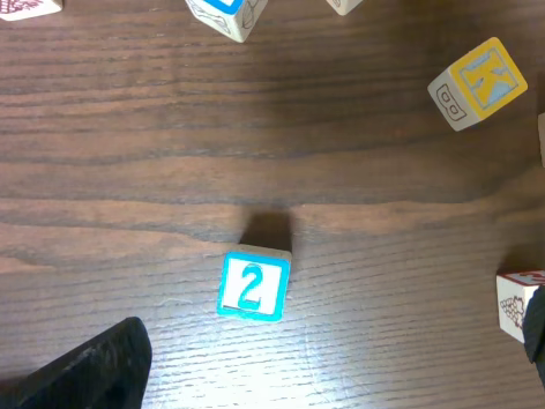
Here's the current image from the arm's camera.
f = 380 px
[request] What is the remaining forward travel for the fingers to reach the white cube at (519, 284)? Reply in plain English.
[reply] The forward distance from the fingertips along the approach axis to the white cube at (519, 284) is 0.082 meters.
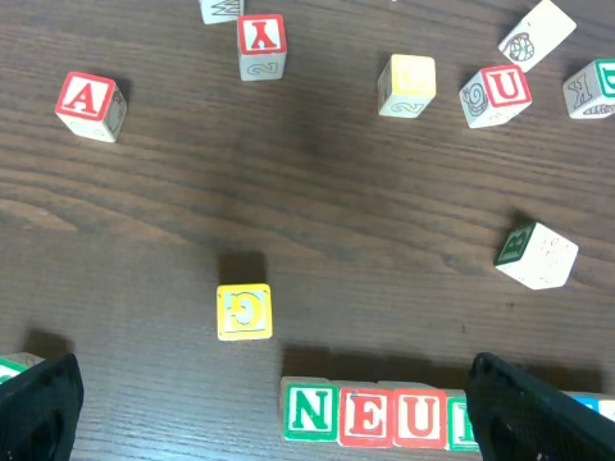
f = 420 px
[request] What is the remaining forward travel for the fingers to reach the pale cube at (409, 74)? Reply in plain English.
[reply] The forward distance from the fingertips along the approach axis to the pale cube at (409, 74) is 0.221 meters.
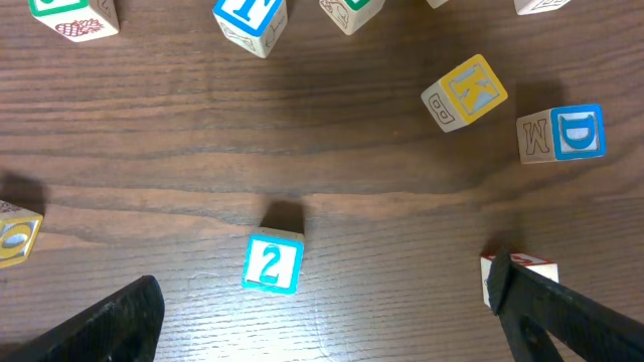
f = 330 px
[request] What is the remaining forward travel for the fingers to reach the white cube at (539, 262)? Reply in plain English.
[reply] The forward distance from the fingertips along the approach axis to the white cube at (539, 262) is 0.076 meters.
